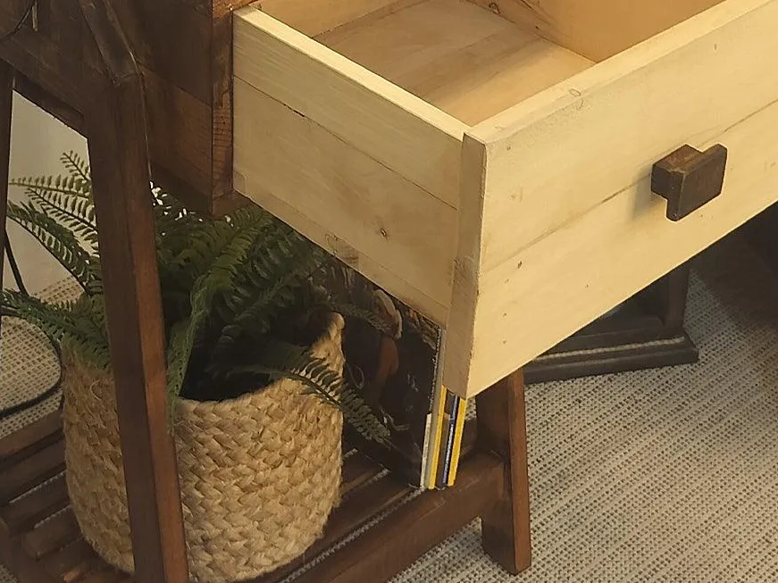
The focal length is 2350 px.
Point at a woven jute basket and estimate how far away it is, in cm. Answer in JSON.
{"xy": [216, 470], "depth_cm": 144.3}
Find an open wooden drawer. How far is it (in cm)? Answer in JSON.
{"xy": [526, 112], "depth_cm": 117.9}
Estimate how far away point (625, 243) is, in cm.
126.5
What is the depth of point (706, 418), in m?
1.79
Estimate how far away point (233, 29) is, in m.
1.27
